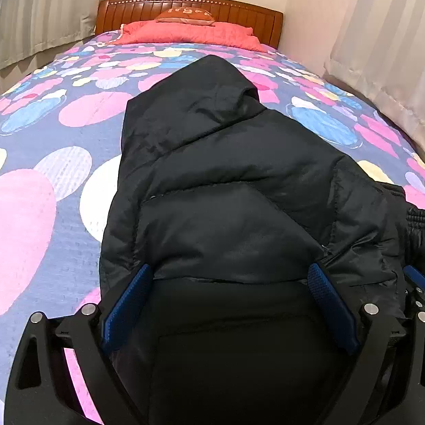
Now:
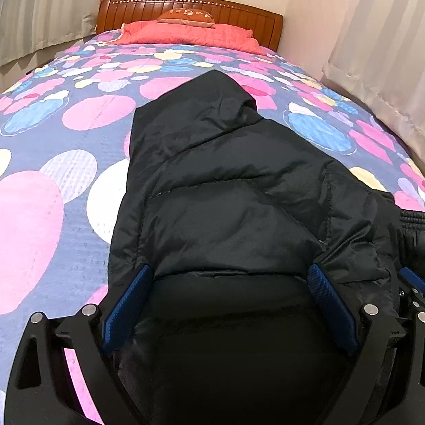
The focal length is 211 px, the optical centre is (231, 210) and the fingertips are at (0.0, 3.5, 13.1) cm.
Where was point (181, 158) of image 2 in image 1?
[175, 156]
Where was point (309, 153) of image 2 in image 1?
[316, 148]
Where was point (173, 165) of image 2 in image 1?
[167, 163]
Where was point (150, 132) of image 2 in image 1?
[140, 126]
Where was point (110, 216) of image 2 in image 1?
[103, 215]
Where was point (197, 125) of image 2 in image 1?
[192, 118]
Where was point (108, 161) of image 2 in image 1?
[103, 157]
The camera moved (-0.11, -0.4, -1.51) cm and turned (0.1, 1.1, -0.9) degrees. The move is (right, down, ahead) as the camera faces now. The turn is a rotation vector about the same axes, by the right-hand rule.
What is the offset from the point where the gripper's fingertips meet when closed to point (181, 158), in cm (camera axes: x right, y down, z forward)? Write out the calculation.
In image 1: (175, 156)
Lens distortion: too large to triangulate
Estimated depth ≈ 12.5 cm
Right of the camera ≈ -3.1 cm
Down from the camera ≈ -3.2 cm
From the fingertips = (right, down, depth) − fingertips = (-3.1, -3.2, 12.5) − (0.0, 3.5, 13.1) = (-3.1, -6.7, -0.6) cm
Is that point where the fingertips would close? no
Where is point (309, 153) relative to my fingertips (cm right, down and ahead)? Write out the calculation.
In image 1: (316, 148)
Lens distortion: too large to triangulate
Estimated depth ≈ 12.6 cm
Right of the camera ≈ 5.0 cm
Down from the camera ≈ -3.6 cm
From the fingertips = (right, down, depth) − fingertips = (5.0, -3.6, 12.6) − (0.0, 3.5, 13.1) = (5.0, -7.1, -0.5) cm
Is that point where the fingertips would close? no
